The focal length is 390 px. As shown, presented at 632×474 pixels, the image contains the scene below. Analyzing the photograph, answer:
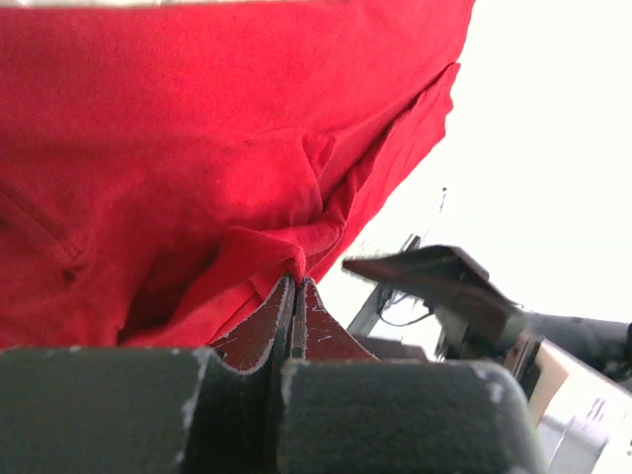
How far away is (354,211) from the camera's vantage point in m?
0.405

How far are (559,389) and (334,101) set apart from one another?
0.235 metres

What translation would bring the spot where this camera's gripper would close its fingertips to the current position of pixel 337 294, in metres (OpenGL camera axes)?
(0.035, -0.054, -0.357)

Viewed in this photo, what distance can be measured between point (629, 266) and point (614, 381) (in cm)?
76.9

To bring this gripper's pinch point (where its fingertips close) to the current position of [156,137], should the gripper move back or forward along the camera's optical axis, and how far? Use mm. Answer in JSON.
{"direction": "forward", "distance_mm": 21}

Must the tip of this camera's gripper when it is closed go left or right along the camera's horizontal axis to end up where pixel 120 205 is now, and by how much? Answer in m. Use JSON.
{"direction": "left", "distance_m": 0.077}

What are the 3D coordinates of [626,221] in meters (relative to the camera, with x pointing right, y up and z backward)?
(0.624, 0.036, -0.764)

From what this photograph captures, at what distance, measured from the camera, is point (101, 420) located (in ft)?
0.099

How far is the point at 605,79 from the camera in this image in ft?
2.181

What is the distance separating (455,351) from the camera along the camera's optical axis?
0.259m

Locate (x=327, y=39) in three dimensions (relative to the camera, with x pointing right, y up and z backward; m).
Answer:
(0.009, 0.134, -0.258)

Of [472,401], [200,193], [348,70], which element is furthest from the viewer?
[348,70]

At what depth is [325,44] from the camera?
25.8cm

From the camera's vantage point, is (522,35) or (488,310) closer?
(488,310)

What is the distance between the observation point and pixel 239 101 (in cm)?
20.7

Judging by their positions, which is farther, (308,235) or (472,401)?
(308,235)

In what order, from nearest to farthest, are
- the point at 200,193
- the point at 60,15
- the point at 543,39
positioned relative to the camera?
the point at 60,15
the point at 200,193
the point at 543,39

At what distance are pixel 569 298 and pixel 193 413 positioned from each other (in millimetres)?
1090

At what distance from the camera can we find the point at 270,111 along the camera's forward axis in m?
0.234

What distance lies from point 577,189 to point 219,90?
2.728ft

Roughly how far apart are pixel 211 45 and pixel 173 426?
0.185 metres

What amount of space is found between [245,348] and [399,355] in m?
0.229

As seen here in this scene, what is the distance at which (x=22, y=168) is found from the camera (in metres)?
0.126

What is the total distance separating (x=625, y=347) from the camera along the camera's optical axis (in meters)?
0.236

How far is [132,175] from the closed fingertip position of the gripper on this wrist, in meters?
0.087

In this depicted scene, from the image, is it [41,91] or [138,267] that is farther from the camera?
[138,267]

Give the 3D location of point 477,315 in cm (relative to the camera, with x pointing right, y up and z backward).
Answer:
(8.9, -4.2, -21.1)
